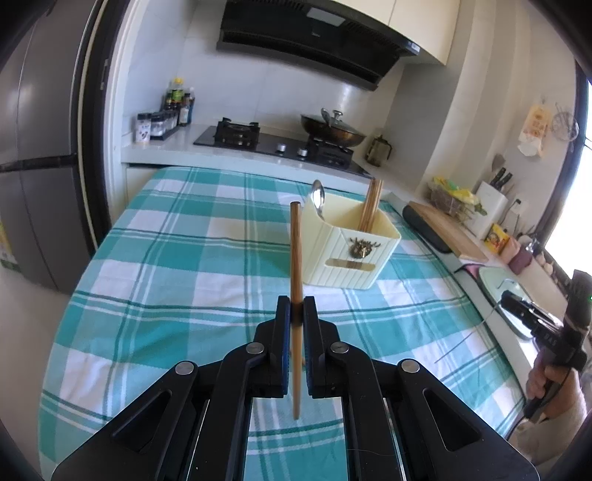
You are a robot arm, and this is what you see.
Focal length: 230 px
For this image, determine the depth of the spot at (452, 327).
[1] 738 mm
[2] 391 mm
2
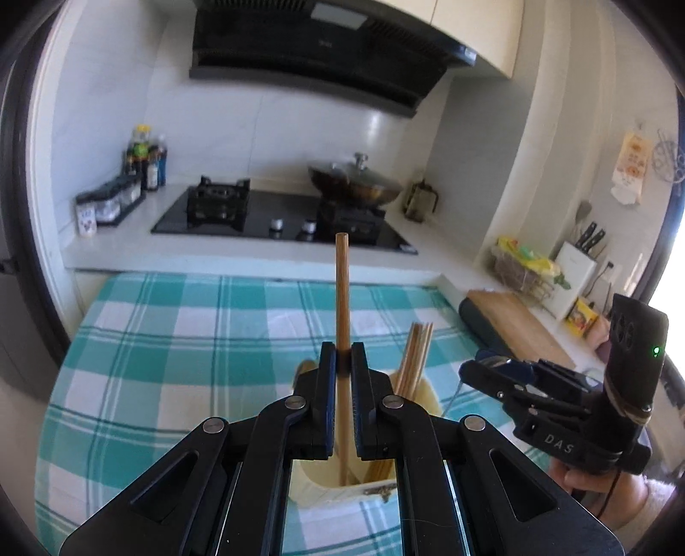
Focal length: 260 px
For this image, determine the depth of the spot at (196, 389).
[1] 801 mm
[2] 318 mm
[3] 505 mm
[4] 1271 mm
2
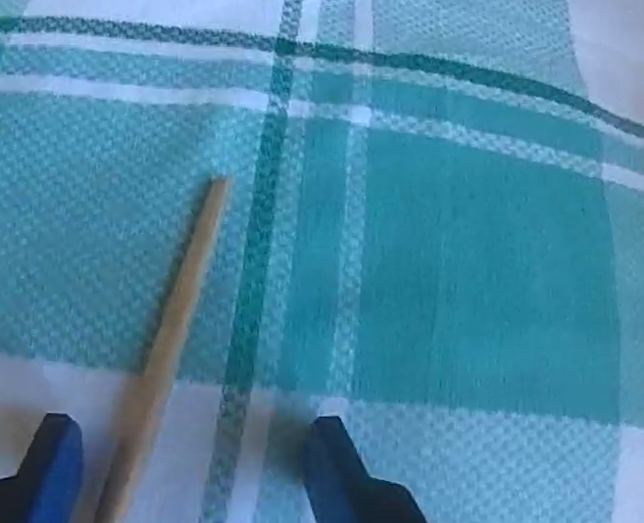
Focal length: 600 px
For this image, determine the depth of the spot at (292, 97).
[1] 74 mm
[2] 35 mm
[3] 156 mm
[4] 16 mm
3
